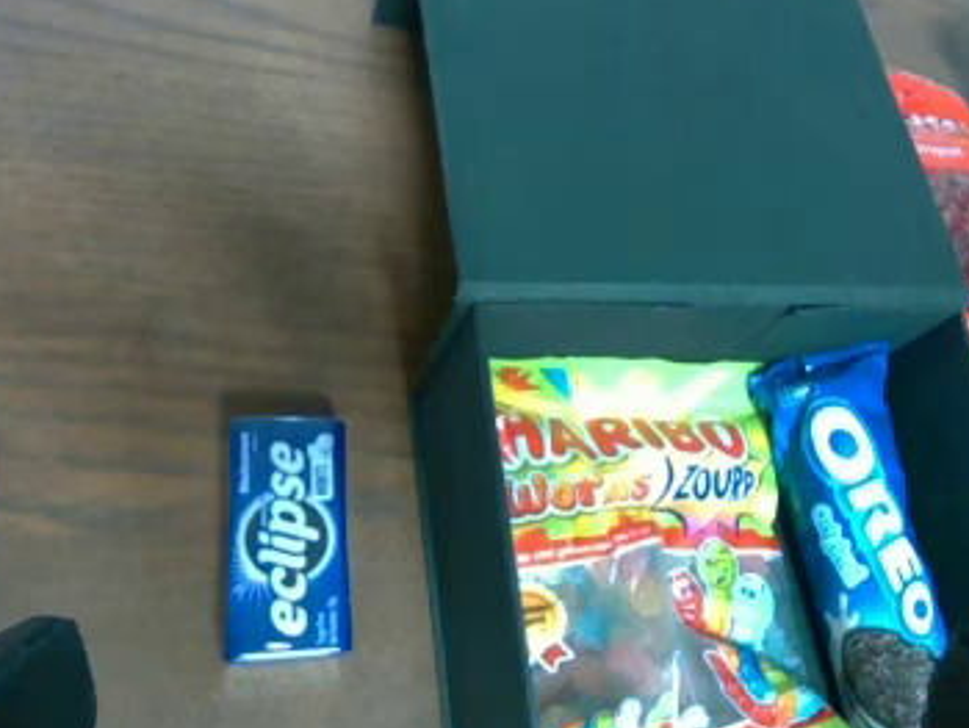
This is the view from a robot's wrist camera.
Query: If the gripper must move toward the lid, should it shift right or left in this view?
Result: Right
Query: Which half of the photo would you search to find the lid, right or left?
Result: Right
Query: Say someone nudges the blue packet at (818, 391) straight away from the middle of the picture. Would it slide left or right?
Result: Right
